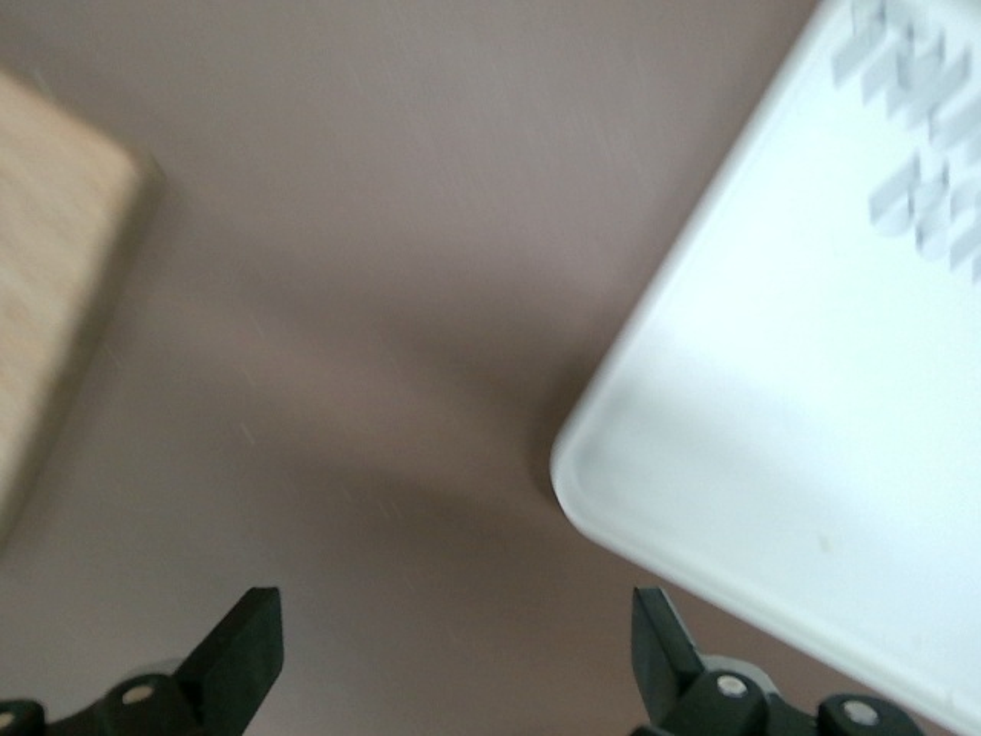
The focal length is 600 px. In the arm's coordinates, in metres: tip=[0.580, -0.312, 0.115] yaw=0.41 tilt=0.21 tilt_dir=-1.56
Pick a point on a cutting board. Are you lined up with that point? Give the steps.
Cutting board: at (77, 190)
Where the gripper would land: (494, 433)
Gap right in the picture ~ -0.177 m
Gap up in the picture ~ 0.114 m
Picture right, in the arm's axes = (cos(yaw), sin(yaw)) = (cos(0.41), sin(0.41)) = (0.917, 0.399)
Picture up, in the arm's axes = (-sin(yaw), cos(yaw)) = (-0.399, 0.917)
Move = gap right * picture right + gap up * picture up = -0.177 * (0.917, 0.399) + 0.114 * (-0.399, 0.917) = (-0.208, 0.034) m
Target = tip + move = (0.580, -0.312) + (-0.208, 0.034) = (0.372, -0.278) m
Length of the move = sqrt((-0.208)**2 + 0.034**2) = 0.211 m
Lined up (within 0.02 m)? 0.211 >= 0.02, so no
